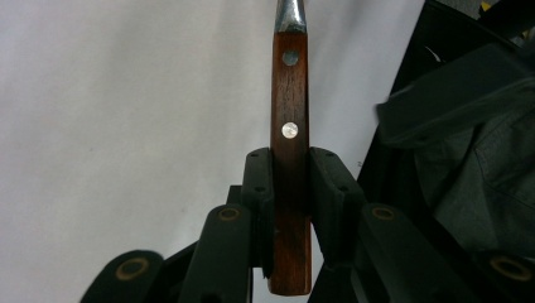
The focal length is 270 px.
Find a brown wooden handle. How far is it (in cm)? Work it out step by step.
Pixel: (290, 280)
Edge pixels: (273, 164), (305, 164)
Apparent size = 305 − 273 = 32 px
Actual size ≈ 1.0 cm
Distance from the camera = focal length × actual size ÷ apparent size = 270 × 1.0 ÷ 32 = 8.4 cm
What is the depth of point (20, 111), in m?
0.135
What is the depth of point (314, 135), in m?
0.164
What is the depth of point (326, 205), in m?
0.074
